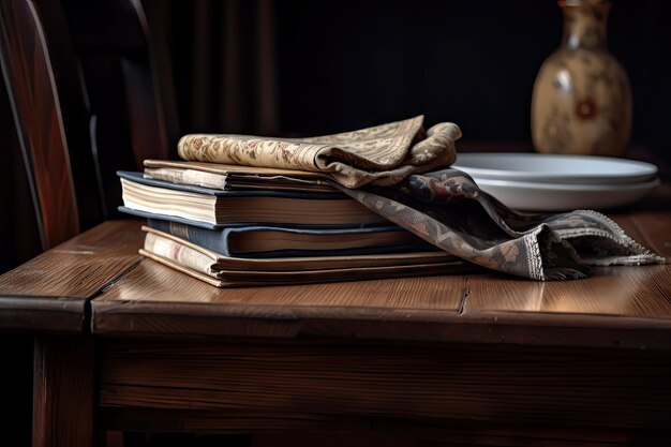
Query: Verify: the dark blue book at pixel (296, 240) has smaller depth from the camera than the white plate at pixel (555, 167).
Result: Yes
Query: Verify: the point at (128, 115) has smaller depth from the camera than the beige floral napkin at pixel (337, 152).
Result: No
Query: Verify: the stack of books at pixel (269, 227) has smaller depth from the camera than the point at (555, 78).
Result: Yes
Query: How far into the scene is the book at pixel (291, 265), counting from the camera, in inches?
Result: 47.4 inches
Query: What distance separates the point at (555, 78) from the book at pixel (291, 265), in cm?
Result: 85.3 centimetres
